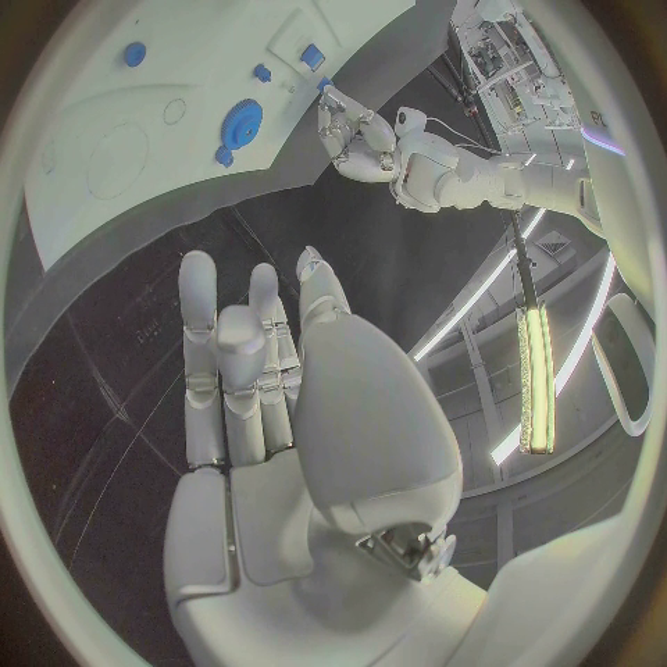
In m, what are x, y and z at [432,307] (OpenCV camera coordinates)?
(0.768, -0.145, 1.234)

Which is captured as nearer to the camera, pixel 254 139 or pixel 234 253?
pixel 254 139

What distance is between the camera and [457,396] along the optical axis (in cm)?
233.0

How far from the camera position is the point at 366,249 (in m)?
1.040

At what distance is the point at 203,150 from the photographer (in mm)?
157

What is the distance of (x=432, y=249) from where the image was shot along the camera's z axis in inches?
41.78

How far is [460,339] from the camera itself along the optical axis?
2.479 metres

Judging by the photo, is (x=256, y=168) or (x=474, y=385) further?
(x=474, y=385)

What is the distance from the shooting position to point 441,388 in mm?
2533

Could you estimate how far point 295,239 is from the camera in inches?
36.81

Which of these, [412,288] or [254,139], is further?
[412,288]

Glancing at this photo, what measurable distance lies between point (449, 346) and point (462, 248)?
189.4 cm

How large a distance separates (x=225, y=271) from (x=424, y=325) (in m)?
1.309

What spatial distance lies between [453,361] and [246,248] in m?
2.923

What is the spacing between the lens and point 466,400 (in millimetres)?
2228

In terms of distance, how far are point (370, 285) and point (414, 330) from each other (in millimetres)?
473

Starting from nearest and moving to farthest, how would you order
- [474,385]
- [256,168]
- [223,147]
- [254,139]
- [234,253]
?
[223,147], [254,139], [256,168], [234,253], [474,385]

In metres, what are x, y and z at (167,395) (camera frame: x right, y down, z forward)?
(-0.560, 0.176, 0.501)

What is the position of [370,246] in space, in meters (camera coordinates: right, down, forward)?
(0.252, -0.404, 1.036)

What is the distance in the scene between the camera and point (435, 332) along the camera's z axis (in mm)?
2301

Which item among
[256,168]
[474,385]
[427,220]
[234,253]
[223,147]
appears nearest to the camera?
[223,147]

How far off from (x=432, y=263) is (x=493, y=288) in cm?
236.9

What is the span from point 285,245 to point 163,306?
0.608 m
